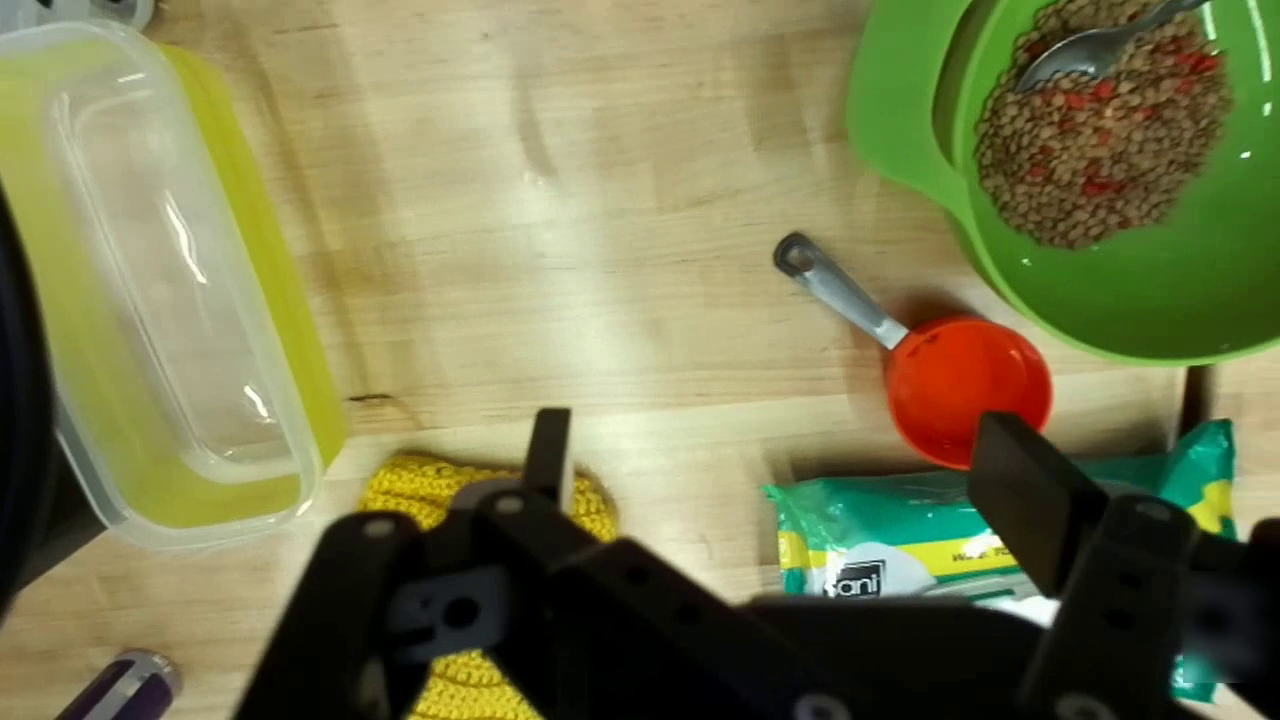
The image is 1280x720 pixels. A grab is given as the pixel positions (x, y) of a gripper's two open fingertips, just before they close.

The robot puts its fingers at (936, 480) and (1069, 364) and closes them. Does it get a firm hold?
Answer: No

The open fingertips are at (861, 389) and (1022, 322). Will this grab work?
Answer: Yes

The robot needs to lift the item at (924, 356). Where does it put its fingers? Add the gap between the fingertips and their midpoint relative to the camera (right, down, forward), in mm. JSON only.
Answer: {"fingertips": [[860, 410], [995, 292]], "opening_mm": 89, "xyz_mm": [148, -4, 380]}

